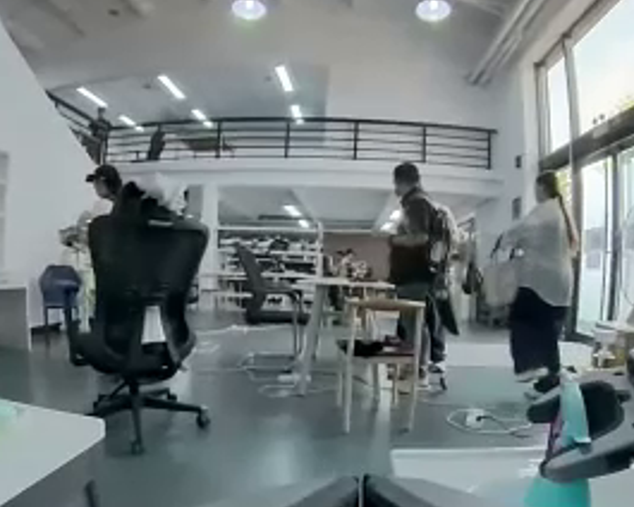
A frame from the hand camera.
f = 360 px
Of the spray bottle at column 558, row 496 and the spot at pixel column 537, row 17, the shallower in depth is the spray bottle at column 558, row 496.
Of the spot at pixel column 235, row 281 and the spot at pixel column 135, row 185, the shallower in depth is the spot at pixel column 135, row 185.
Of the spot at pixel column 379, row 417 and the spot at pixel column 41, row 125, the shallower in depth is the spot at pixel column 379, row 417.
